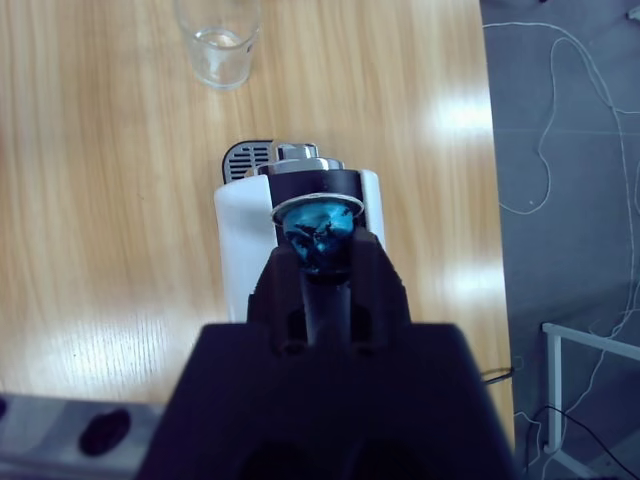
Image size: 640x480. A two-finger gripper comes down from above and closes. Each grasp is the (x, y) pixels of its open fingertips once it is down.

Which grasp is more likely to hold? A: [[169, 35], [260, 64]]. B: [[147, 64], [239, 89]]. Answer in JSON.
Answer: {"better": "A", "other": "slips"}

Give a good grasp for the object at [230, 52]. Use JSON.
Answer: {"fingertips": [[171, 36], [259, 63]]}

